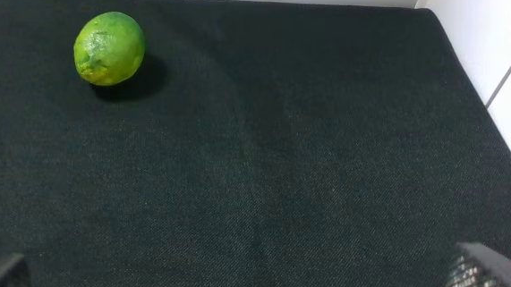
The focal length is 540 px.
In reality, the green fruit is 68 millimetres wide.
